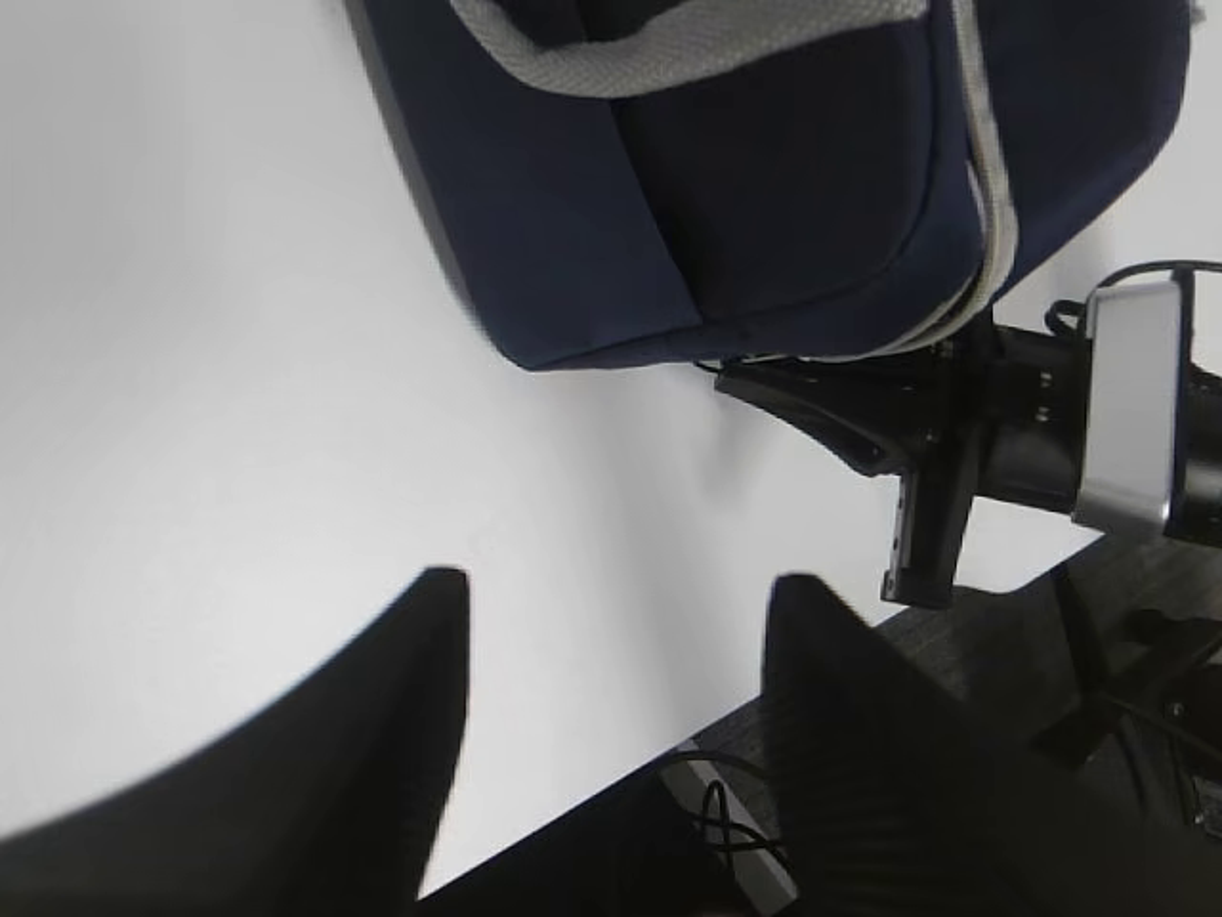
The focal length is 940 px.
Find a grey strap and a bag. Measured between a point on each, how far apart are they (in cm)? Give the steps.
Grey strap: pixel (701, 39), depth ≈ 19.3 cm
Bag: pixel (669, 180), depth ≈ 22.9 cm
Gap across the image ≈ 2.0 cm
Depth gap = 22.9 − 19.3 = 3.6 cm
Distance = √(gap across the image² + depth gap²) = √(2.0² + 3.6²) = 4.1 cm
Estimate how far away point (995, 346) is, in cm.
30.9
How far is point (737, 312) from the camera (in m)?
0.238
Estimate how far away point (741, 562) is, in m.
0.427
